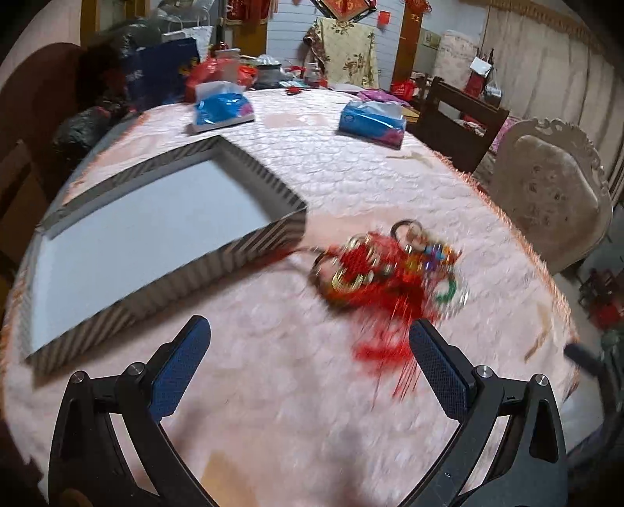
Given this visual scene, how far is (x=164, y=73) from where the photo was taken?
53.1 cm

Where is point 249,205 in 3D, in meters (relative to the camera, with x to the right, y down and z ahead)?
(-0.067, -0.057, 0.264)

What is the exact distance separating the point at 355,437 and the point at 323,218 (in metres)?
0.212

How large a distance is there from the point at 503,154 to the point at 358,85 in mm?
2585

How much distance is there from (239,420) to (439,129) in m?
1.082

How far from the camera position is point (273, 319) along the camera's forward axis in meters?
0.179

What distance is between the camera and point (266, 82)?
679 millimetres

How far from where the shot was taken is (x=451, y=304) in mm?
198

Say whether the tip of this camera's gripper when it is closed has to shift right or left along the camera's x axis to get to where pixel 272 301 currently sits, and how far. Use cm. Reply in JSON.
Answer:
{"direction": "left", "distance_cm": 2.9}

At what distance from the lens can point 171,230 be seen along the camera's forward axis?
0.751ft

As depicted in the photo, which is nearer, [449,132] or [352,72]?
[449,132]

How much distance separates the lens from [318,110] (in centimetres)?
54.8

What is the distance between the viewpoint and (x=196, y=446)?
109 millimetres

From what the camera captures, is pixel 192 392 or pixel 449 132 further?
pixel 449 132

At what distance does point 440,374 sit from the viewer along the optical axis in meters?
0.076

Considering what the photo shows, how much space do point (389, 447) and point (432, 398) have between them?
51mm

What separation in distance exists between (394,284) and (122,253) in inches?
10.72

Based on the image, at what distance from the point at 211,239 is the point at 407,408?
22.9 centimetres

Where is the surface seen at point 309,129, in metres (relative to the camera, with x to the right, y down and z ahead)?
(0.003, -0.252, 0.436)

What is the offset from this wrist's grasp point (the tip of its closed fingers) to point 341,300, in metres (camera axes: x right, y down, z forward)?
(0.027, 0.001, 0.055)

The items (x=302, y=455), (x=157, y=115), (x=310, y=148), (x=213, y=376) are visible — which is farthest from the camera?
(x=157, y=115)

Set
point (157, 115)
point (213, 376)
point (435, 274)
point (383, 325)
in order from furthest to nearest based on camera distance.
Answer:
point (157, 115) → point (435, 274) → point (383, 325) → point (213, 376)

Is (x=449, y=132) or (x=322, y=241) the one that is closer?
(x=322, y=241)

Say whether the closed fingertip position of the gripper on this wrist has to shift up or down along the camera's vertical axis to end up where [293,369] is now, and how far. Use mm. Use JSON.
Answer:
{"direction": "down", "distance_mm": 46}

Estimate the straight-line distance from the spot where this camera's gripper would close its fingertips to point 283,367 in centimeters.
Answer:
5.4

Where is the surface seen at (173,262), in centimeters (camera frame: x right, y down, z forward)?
(-12.8, 0.7, 20.3)

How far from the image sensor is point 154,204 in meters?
0.255
